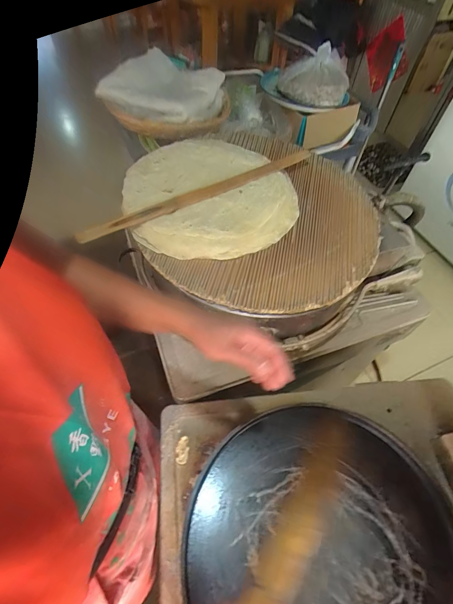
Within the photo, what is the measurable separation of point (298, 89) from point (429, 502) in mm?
1294

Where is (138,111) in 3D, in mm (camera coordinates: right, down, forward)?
(-306, -664, 1135)

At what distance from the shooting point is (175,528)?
2.116 feet

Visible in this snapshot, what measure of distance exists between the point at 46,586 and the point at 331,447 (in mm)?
634

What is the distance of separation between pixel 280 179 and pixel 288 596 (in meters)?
0.826

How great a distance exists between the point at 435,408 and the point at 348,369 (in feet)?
1.367

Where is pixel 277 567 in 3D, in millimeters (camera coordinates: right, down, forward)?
(72, 372, 457)

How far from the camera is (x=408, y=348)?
1.795 meters

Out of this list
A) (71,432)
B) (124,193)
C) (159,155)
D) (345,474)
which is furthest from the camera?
(159,155)

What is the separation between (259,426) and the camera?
2.415ft

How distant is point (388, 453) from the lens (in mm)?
715

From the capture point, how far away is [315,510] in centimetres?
54.8

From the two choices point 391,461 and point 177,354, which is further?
point 177,354

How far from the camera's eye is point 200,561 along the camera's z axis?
1.949ft

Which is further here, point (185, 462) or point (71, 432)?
point (185, 462)

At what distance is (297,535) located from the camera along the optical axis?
505mm

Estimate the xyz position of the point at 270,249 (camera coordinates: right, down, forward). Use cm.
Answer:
(10.4, -12.3, 76.5)

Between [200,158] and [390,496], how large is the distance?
2.986 ft

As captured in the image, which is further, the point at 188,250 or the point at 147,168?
the point at 147,168

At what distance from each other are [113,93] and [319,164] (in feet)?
2.514

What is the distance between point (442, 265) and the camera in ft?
6.933

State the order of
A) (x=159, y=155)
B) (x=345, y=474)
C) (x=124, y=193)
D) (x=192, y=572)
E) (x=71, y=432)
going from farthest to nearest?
(x=159, y=155)
(x=124, y=193)
(x=345, y=474)
(x=192, y=572)
(x=71, y=432)

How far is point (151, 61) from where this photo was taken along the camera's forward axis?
49.03 inches
